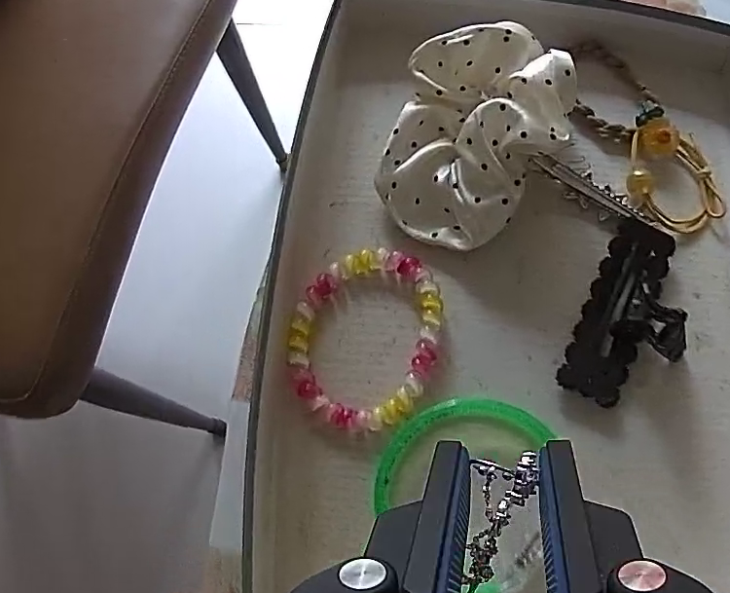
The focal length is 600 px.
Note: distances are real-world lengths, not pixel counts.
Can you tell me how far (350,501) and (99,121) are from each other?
38.7cm

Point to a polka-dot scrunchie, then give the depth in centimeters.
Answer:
[470, 136], 22.3 centimeters

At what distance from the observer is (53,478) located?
0.824 m

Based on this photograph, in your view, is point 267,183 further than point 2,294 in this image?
Yes

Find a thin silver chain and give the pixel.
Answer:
(496, 511)

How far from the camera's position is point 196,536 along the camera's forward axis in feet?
2.580

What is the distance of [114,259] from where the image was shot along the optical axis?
1.466ft

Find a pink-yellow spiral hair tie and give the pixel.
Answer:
[362,355]

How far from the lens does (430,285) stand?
0.773 feet

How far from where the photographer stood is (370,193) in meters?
0.262

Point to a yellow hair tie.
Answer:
(680, 184)

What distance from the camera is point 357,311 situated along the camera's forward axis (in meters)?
0.246

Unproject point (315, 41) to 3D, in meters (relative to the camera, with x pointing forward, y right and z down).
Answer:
(1.018, -0.106, -0.455)

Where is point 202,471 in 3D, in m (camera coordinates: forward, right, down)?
(0.812, -0.239, 0.243)

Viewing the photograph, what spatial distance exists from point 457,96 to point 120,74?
36.0 centimetres

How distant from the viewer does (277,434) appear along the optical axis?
0.227 meters

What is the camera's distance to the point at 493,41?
8.96 inches

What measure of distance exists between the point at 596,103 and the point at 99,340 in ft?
1.283

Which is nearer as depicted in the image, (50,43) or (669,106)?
(669,106)

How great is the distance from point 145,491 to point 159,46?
0.609 m

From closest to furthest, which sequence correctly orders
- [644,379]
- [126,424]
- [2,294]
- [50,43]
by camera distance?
[644,379]
[2,294]
[50,43]
[126,424]

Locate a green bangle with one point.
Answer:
(401, 448)
